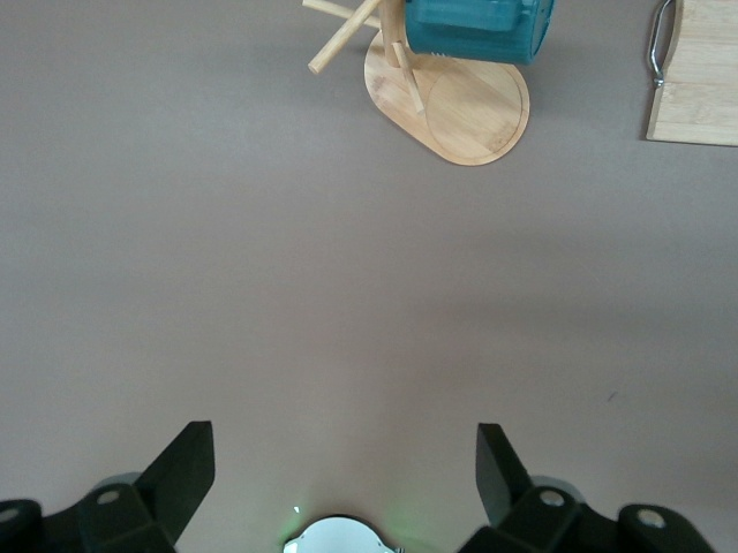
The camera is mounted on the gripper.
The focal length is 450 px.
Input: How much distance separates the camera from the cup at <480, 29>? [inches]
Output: approx. 12.3in
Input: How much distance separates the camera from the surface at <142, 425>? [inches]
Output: approx. 27.8in
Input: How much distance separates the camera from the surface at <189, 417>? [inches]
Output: approx. 27.5in
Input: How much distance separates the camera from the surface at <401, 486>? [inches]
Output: approx. 27.8in
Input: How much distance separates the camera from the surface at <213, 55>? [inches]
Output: approx. 22.4in
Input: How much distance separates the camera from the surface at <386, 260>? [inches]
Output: approx. 24.4in
